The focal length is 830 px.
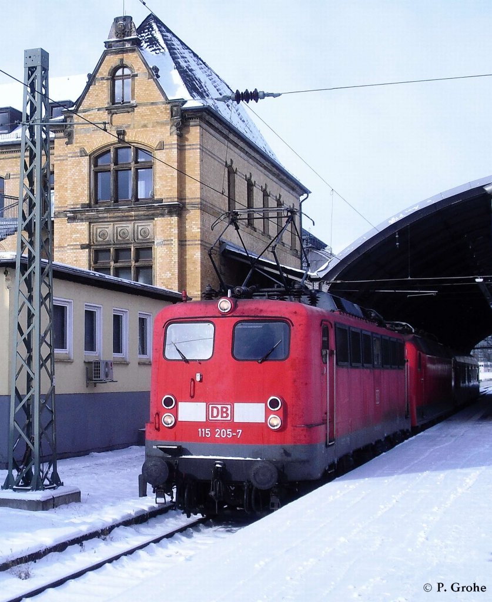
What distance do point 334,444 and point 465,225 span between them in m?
17.9

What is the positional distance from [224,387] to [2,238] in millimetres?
18883

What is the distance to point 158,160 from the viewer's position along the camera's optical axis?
1085 inches

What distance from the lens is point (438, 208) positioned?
23922 millimetres

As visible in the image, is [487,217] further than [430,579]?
Yes

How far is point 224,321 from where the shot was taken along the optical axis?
11.0m

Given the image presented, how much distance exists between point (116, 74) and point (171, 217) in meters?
5.80

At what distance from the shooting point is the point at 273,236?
36.8 m

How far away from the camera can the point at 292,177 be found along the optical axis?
38156mm

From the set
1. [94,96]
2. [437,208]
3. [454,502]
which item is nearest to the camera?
[454,502]

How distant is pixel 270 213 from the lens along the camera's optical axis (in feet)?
118

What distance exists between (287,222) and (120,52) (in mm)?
18468

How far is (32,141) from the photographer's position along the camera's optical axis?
12.3 metres

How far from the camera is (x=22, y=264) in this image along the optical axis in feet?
52.5

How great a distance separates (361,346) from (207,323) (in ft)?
11.3

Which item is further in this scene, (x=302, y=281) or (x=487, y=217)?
(x=487, y=217)

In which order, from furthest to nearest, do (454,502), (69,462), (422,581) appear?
(69,462) → (454,502) → (422,581)

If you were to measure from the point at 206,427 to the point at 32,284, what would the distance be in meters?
3.72

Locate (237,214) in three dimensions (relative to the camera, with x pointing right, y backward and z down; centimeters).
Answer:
(-13, -1316, -137)

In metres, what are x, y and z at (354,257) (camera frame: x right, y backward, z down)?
(3.24, -24.83, -1.30)

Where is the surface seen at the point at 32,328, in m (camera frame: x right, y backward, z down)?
(-3.10, -12.00, 0.40)

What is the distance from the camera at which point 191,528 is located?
35.9 ft

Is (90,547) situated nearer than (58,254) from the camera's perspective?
Yes
